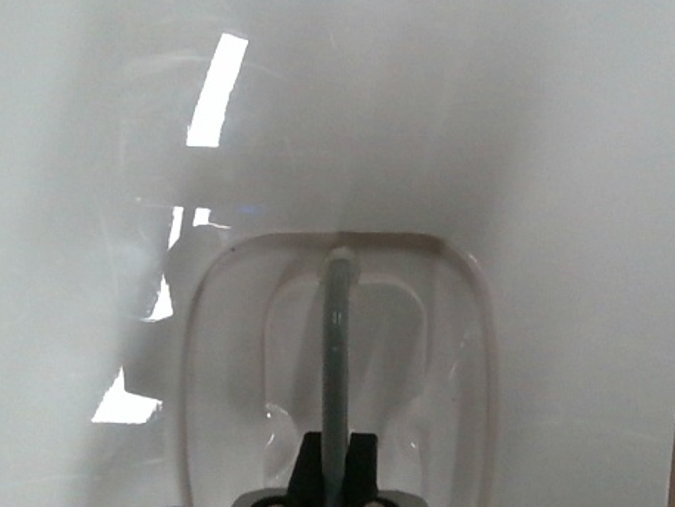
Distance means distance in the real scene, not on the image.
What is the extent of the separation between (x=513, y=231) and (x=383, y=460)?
0.359ft

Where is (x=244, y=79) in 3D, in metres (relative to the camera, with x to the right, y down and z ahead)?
(-0.032, -0.060, 0.198)

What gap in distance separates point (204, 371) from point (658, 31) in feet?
0.706

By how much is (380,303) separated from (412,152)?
0.200 feet

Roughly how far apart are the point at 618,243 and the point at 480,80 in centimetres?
9.3

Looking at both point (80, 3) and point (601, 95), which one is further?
point (601, 95)

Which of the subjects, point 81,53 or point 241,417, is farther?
point 241,417

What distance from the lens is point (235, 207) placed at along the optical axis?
0.213 metres

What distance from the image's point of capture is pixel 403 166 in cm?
21.9

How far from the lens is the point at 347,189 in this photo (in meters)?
0.220

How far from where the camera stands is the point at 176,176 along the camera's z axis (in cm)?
20.3

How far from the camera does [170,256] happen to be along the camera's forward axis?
0.210 metres

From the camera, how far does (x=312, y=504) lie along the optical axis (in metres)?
0.130

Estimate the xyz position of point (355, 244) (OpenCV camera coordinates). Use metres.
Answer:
(0.007, -0.004, 0.229)

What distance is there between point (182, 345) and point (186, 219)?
0.046 metres

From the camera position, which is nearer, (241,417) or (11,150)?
(11,150)

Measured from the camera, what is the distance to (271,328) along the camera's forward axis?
0.218 metres

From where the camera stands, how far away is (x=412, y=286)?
0.234 m

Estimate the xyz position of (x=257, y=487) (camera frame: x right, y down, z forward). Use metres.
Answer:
(-0.030, 0.088, 0.218)

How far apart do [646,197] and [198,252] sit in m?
0.182

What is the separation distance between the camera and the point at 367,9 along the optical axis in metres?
0.197
